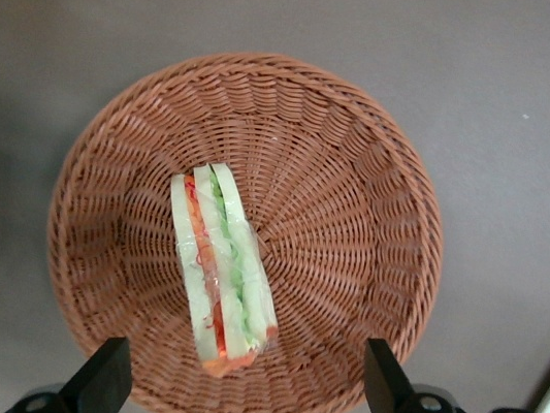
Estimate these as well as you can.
Query: What is the distance between the camera and the basket near (x=360, y=170), in inches? Leave out the unit.
Result: 12.7
Query: The sandwich near (x=219, y=274) is how far from the camera, in inches? Leave out the unit.
Result: 10.1
Query: Find the depth of the spot at pixel (x=516, y=351). Use inches. Leave out the unit.
Result: 14.0
Query: What depth does the camera see the spot at pixel (x=244, y=237) at, in inches? Leave out the unit.
Result: 10.8
